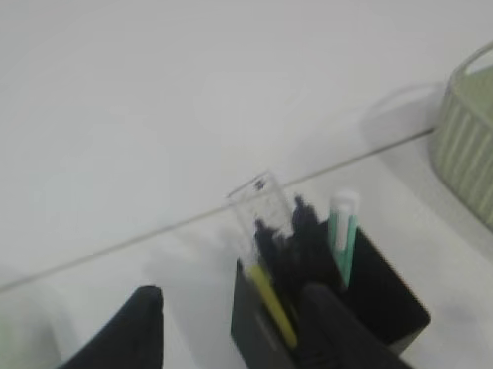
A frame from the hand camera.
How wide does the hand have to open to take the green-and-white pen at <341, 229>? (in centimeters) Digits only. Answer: 1.5
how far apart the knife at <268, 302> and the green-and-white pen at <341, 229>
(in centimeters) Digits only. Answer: 5.6
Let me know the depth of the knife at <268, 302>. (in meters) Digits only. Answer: 0.252
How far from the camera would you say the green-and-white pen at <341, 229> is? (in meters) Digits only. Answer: 0.266
